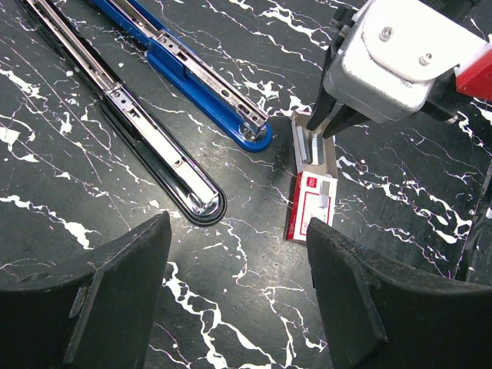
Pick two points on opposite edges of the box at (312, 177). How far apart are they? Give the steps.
True size ≈ 4.0 cm
Edges: (297, 177), (337, 178)
Size in pixels = √((337 - 297)² + (178 - 177)²) = 40 px
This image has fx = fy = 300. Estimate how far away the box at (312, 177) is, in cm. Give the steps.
Depth = focal length · true size / size in pixels = 300 · 4.0 / 40 = 30.0 cm
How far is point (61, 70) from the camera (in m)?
0.29
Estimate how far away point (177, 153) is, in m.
0.26
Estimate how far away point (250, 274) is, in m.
0.28
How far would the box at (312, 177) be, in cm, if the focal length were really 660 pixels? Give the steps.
Depth = focal length · true size / size in pixels = 660 · 4.0 / 40 = 66.0 cm
